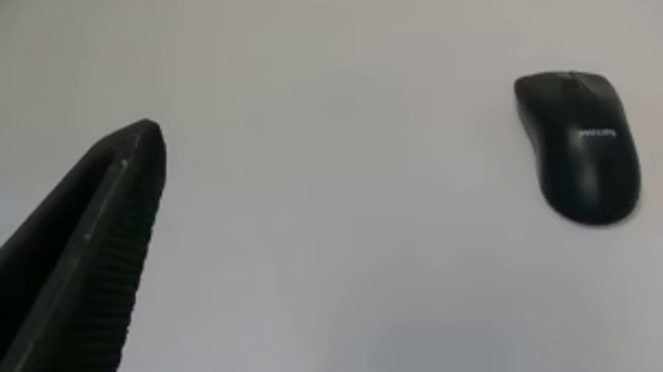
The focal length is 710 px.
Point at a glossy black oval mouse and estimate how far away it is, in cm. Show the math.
Pixel: (578, 145)
Endpoints: (536, 160), (628, 131)
Size in the image = √((628 − 536)² + (160 − 131)²) = 96 px
Physical size ≈ 5.1 cm
Distance from the camera = focal length × physical size / size in the image = 710 × 5.1 / 96 = 37.7 cm
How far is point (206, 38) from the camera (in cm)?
50.0
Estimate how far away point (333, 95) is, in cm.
45.7
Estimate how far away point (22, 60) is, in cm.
48.3
